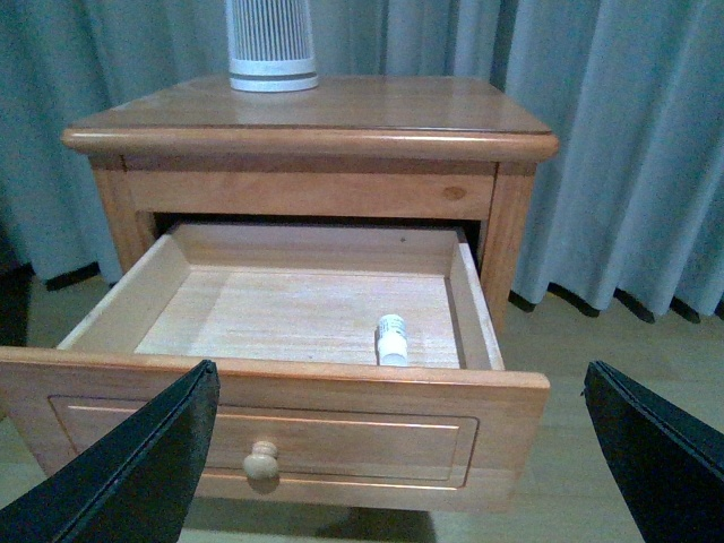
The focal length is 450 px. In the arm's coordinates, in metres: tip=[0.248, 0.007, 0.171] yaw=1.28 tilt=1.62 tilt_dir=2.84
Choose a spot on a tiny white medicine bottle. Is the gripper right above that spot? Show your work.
Tiny white medicine bottle: at (393, 338)
Where the gripper would land: below the image
Error right in the image ≈ 0.013 m
Error up in the image ≈ 0.241 m
Image right, in the arm's axes = (cos(yaw), sin(yaw)) = (cos(1.28), sin(1.28)) = (0.287, 0.958)
Image up, in the arm's axes = (-sin(yaw), cos(yaw)) = (-0.958, 0.287)
Move = error right · image right + error up · image up = 0.013 · (0.287, 0.958) + 0.241 · (-0.958, 0.287) = (-0.227, 0.082) m
New position = tip + move = (0.248, 0.007) + (-0.227, 0.082) = (0.021, 0.089) m
Distance to move = √((-0.227)² + 0.082²) = 0.241 m
Lined up (within 0.02 m)? 0.241 ≥ 0.02, so no
